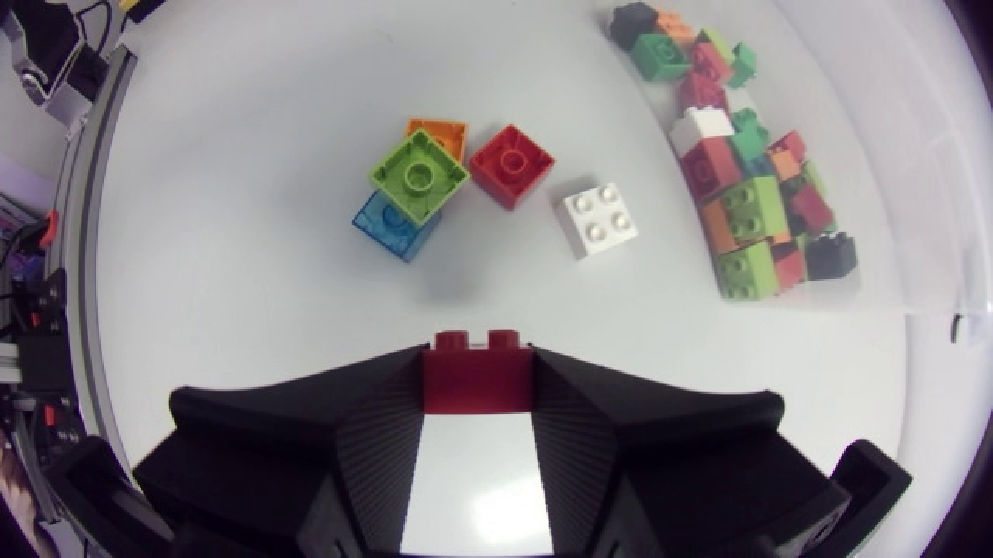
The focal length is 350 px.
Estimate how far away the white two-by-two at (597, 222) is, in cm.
17.5
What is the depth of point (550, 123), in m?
0.20
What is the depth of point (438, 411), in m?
0.10
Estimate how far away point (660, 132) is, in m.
0.21
